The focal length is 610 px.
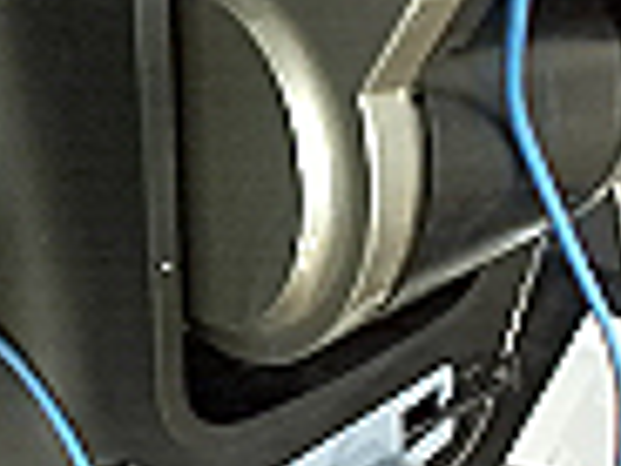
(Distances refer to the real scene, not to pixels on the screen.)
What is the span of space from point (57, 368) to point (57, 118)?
0.080 m

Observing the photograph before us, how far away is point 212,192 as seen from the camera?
167mm

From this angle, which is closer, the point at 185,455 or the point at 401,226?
the point at 401,226

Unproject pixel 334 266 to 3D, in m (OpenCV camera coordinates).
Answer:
(0.005, 0.008, 0.151)

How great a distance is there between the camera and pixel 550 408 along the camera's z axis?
896 mm

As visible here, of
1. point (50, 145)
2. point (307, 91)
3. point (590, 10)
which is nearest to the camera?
point (307, 91)

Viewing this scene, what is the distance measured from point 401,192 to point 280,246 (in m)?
0.032

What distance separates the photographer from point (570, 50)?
0.646 feet

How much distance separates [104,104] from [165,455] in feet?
0.441

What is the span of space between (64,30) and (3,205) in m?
0.053

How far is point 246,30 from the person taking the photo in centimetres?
14.2

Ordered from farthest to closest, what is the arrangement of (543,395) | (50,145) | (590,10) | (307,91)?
1. (543,395)
2. (590,10)
3. (50,145)
4. (307,91)

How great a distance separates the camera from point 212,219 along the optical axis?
6.70 inches

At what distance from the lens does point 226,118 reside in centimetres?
15.6

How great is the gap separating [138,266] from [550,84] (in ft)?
0.424

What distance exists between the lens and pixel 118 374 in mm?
189

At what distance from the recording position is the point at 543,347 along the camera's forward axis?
3.064ft

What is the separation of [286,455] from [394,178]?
0.183 metres

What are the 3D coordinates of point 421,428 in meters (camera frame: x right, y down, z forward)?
(0.063, 0.113, 0.358)

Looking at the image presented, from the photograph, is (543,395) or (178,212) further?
(543,395)

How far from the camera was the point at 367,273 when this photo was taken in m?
0.150

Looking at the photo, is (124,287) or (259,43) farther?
(124,287)

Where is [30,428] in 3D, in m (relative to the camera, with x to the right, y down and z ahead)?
(-0.091, 0.064, 0.183)
